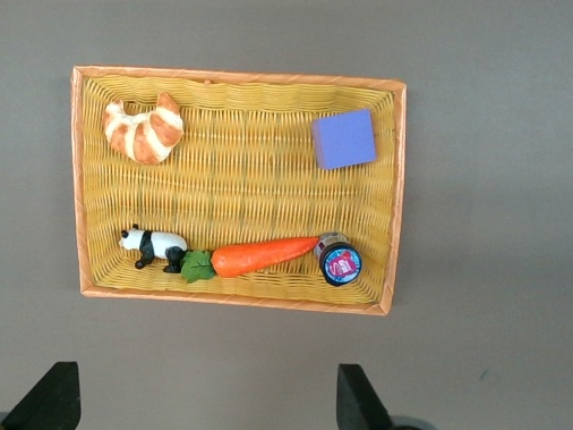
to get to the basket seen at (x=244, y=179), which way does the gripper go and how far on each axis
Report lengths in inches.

right: 0.8 inches; up: 3.3 inches; forward: 17.0 inches

